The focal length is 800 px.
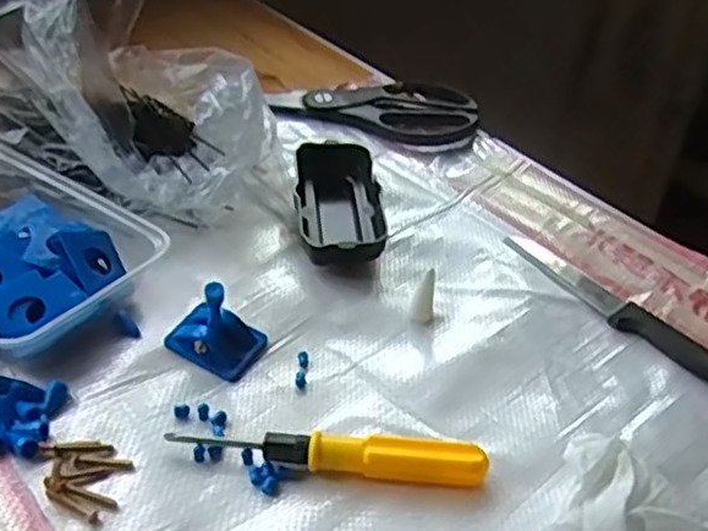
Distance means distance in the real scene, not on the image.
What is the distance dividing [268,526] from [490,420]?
121 millimetres

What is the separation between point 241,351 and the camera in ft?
1.369

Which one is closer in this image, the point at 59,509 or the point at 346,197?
the point at 59,509

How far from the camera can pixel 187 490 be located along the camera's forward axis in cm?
35.9

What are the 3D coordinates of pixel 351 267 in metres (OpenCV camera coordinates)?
(-0.001, 0.001, 0.482)

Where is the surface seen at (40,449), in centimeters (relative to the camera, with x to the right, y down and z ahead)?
(-14.2, 8.4, 36.8)

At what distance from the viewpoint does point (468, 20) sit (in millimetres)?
1632

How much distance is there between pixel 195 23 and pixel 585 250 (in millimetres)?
427

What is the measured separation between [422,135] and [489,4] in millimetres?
1100

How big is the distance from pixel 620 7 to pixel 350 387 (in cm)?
133.3

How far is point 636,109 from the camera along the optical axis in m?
1.633

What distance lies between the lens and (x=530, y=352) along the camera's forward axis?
43.4 cm

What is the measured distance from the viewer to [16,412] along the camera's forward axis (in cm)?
38.5

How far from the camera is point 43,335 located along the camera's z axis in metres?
0.390

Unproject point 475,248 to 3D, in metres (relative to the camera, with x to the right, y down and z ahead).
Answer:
(0.077, -0.010, 0.504)

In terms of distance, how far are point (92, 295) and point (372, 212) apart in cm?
18.3

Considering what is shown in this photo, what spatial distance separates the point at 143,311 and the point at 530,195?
269mm

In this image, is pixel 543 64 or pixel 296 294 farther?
pixel 543 64

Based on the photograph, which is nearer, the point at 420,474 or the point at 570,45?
the point at 420,474

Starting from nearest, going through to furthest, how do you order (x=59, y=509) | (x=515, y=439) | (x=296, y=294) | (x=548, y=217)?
(x=59, y=509), (x=515, y=439), (x=296, y=294), (x=548, y=217)

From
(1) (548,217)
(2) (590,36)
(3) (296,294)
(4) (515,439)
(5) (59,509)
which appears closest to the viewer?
(5) (59,509)

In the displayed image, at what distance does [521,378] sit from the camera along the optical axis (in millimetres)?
419

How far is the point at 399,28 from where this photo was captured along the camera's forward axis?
168.6 centimetres
